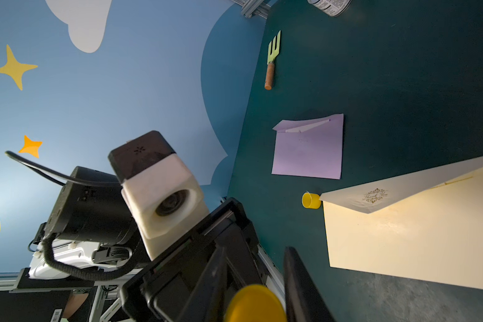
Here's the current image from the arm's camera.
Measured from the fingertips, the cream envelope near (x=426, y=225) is 25.0cm away.
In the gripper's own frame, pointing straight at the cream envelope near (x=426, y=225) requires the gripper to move down.
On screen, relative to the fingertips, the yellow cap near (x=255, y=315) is lower.
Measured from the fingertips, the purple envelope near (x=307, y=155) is 36.6cm away.
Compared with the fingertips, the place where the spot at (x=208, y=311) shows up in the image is lower.
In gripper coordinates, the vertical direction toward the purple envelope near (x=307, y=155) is down.
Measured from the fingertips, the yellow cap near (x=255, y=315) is 2.3cm away.
